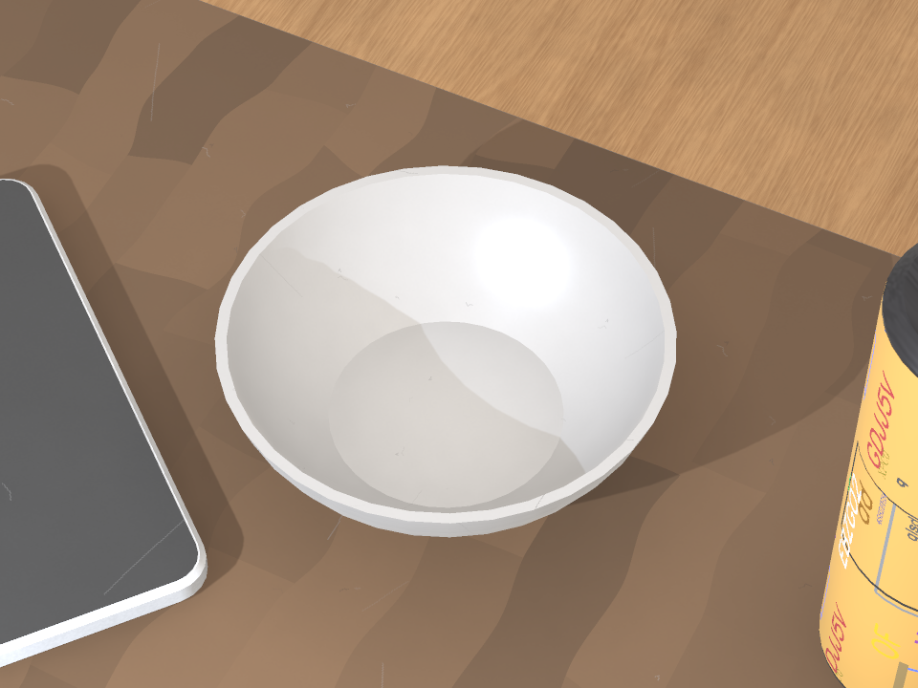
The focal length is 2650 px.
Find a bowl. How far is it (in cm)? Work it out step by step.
Location: (446, 349)
Opposite edges: (216, 351), (675, 351)
Span in pixels = 675 - 216 = 459 px
Actual span ≈ 11.8 cm
Depth = focal length * actual span / span in pixels = 2650 * 11.8 / 459 = 68.1 cm
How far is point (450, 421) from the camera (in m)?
0.71
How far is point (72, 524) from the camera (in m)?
0.68
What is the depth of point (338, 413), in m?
0.71
